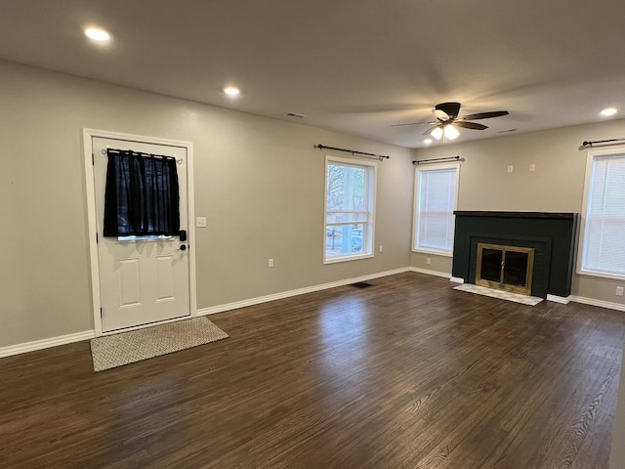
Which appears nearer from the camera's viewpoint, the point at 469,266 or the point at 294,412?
the point at 294,412

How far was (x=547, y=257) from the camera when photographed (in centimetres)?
473

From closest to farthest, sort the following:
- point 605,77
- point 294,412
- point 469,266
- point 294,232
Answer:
1. point 294,412
2. point 605,77
3. point 294,232
4. point 469,266

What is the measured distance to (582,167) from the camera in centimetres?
457

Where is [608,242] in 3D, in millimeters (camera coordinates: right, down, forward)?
(4159, 116, 4457)

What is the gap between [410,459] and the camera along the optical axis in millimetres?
1777

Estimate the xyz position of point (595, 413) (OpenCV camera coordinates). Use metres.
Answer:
(1.95, 1.24, 2.19)

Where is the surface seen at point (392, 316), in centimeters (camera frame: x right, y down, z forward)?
(101, 104, 405)

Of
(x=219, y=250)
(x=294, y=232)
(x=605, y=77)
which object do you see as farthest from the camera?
(x=294, y=232)

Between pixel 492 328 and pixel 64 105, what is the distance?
501 centimetres

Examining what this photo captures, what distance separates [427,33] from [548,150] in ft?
12.9

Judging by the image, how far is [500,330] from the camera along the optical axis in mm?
3621

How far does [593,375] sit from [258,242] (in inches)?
146

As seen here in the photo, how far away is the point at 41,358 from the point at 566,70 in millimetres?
5222

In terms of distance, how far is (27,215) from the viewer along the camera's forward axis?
2883mm

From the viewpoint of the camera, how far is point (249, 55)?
98.7 inches

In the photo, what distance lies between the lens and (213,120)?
3861mm

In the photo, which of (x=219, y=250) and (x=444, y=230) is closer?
(x=219, y=250)

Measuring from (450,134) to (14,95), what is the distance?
4351mm

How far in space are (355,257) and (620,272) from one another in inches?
146

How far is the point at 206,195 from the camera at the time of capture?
387 centimetres

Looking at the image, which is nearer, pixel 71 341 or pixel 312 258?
pixel 71 341

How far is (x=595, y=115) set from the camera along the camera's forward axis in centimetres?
407
